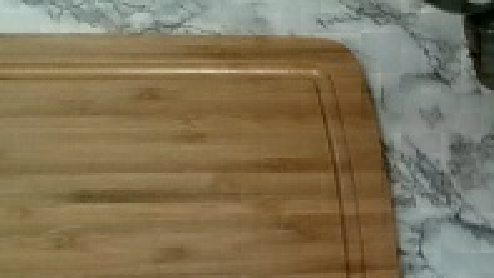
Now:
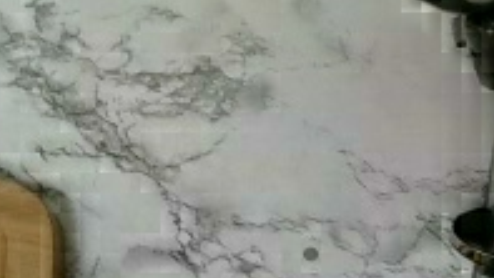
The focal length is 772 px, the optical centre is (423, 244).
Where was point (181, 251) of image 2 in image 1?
[435, 72]
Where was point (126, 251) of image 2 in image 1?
[399, 79]
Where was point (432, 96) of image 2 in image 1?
out of view
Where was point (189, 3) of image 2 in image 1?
out of view
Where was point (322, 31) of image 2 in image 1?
out of view
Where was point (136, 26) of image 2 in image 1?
out of view
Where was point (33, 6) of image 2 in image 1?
out of view
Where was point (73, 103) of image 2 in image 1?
out of view
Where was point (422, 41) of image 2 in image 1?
out of view
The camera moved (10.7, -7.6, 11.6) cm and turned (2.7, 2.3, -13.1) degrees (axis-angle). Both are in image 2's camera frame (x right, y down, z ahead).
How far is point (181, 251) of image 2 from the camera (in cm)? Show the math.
Match in image 1: (435, 72)
Lens distortion: small
With the camera's turn undone = (435, 72) rotated by (-2.7, -2.3, 13.1) degrees = (438, 113)
Shift in x = 438 - 181 = 257 px
Pixels from centre = 438 - 423 = 15 px
Depth = (focal length * move right - pixels from centre * move ahead) / shift = (772 * 10.7 - 15 * 11.6) / 257 = (8260.4 - 174) / 257 = 8086.4 / 257 = 31.5 cm
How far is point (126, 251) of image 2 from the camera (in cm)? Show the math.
Match in image 1: (399, 79)
Lens distortion: small
With the camera's turn undone = (399, 79) rotated by (-2.7, -2.3, 13.1) degrees = (402, 112)
Shift in x = 402 - 126 = 276 px
Pixels from centre = 402 - 423 = -21 px
Depth = (focal length * move right - pixels from centre * move ahead) / shift = (772 * 10.7 - (-21) * 11.6) / 276 = (8260.4 - (-243.6)) / 276 = 8504 / 276 = 30.8 cm
